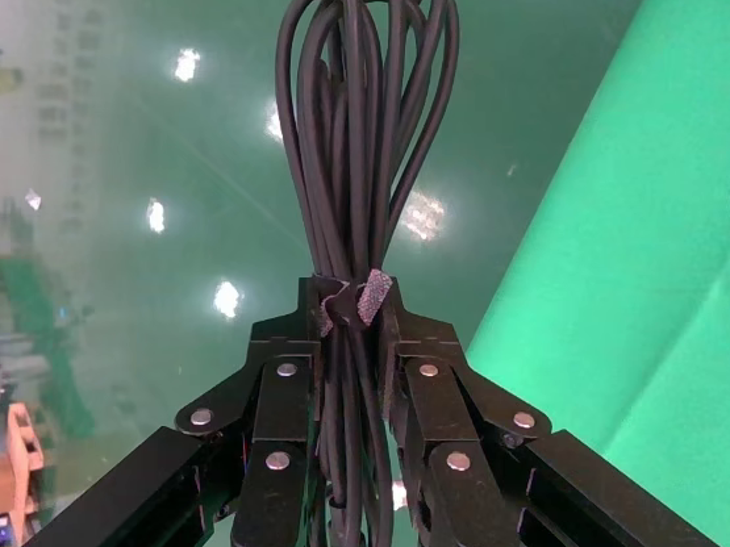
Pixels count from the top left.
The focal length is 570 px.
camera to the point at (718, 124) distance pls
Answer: about 33 centimetres
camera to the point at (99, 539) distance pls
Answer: about 8 centimetres
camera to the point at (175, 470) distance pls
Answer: about 9 centimetres
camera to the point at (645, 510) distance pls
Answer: about 9 centimetres
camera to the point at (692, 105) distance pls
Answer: about 33 centimetres
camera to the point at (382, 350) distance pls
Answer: about 14 centimetres
